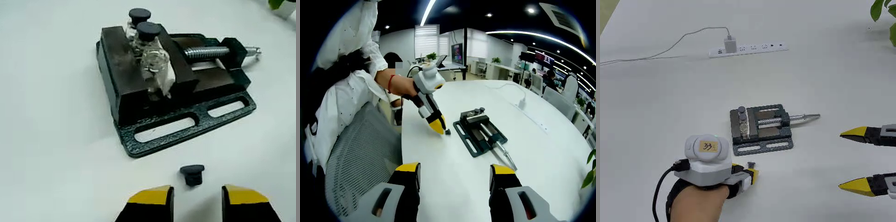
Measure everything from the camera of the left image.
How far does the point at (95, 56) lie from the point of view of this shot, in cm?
That's 18.6 cm.
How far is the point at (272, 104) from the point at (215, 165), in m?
They're about 0.133 m apart.
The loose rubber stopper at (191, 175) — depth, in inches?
Looks like 4.9 in.
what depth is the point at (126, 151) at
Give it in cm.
Roughly 13.7 cm from the viewpoint.
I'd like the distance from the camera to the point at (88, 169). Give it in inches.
4.9 in.
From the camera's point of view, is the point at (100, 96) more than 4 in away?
Yep.
